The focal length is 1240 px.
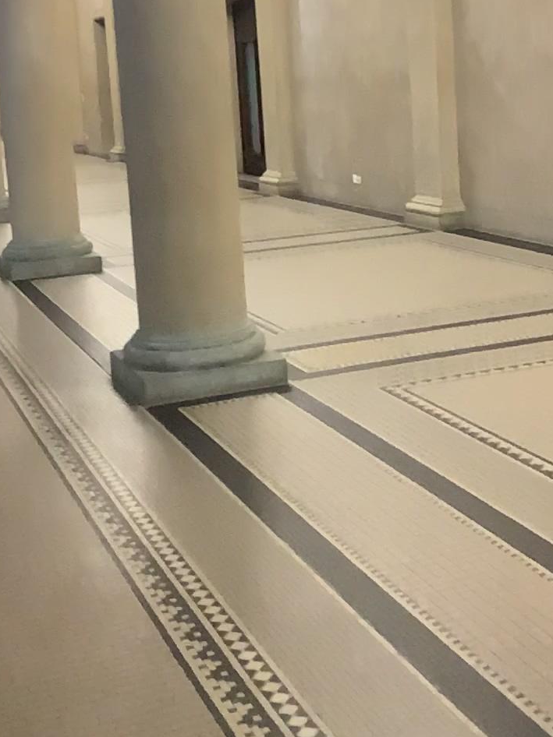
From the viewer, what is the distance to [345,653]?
3367 mm

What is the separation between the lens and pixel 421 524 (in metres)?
4.15

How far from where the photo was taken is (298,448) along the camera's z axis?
4929 millimetres

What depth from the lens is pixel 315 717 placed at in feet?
10.1

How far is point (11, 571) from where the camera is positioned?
406 cm

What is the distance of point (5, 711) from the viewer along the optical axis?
3219 millimetres
